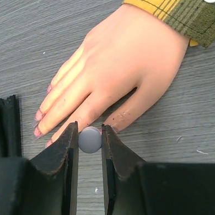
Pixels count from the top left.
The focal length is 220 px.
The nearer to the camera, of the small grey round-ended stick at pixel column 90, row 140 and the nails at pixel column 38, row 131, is the small grey round-ended stick.
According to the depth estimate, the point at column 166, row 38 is 16 centimeters from the camera.
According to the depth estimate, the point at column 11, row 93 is 24 centimeters from the camera.
